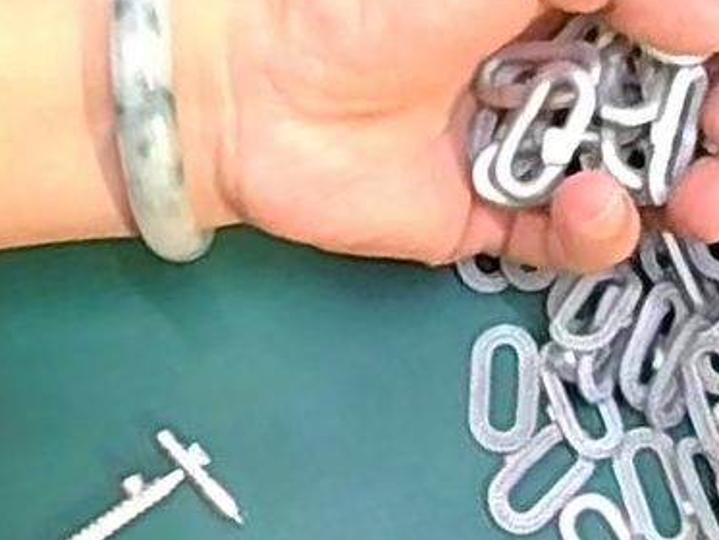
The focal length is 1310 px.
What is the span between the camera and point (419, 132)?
0.797 ft

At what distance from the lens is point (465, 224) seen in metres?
0.258

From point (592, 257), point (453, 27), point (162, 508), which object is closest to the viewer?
point (453, 27)

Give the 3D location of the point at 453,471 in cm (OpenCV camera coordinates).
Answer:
(2.0, 4.3, 27.6)

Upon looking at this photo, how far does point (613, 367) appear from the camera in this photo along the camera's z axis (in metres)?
0.278

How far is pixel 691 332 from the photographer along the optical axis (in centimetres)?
27.7

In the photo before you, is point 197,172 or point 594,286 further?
point 594,286

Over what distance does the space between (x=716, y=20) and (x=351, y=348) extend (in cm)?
10.3

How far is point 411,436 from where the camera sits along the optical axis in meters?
0.278

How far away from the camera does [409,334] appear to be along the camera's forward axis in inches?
11.19

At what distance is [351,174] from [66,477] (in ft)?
0.308

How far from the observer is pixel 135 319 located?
28.2cm

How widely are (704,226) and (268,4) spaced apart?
0.290 feet

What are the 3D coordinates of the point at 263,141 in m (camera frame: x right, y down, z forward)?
(-0.017, -0.023, 0.229)

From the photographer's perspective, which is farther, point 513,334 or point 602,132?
point 513,334

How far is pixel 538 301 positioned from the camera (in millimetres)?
287

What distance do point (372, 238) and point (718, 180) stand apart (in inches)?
2.49

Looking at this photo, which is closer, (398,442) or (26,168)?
(26,168)

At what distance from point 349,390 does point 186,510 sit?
43mm

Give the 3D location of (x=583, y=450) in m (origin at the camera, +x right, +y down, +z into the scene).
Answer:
(0.047, 0.038, 0.277)

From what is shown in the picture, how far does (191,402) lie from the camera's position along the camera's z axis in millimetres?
277

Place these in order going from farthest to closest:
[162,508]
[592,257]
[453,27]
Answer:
[162,508] > [592,257] > [453,27]

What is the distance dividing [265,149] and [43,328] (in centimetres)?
8.1
